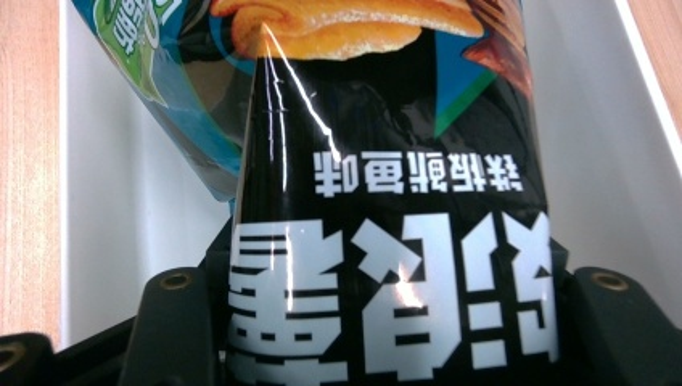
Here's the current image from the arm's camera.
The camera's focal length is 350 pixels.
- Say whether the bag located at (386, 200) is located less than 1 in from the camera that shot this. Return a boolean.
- False
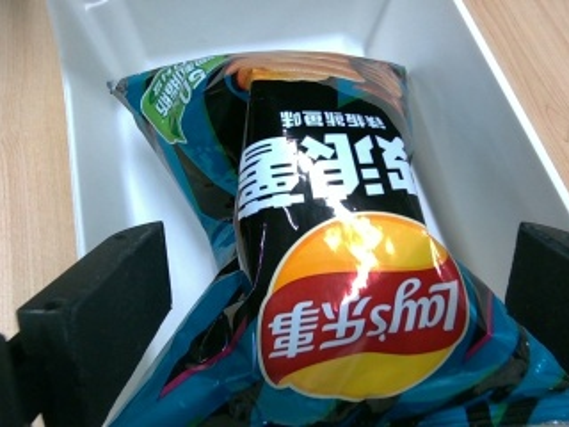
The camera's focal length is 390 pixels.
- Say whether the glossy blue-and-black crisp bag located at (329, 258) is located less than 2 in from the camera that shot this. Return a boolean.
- False
